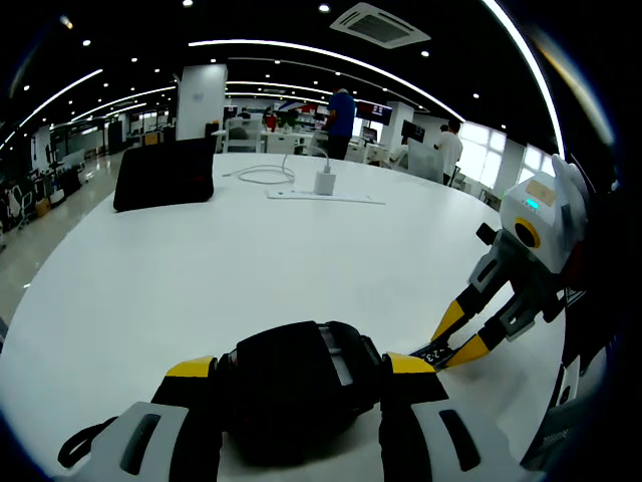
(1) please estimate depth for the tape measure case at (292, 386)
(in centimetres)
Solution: 6.5 cm
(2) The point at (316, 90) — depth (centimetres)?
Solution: 478.5 cm
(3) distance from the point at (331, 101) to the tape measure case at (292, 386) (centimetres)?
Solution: 333.8 cm
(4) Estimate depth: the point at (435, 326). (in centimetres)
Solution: 19.8 cm
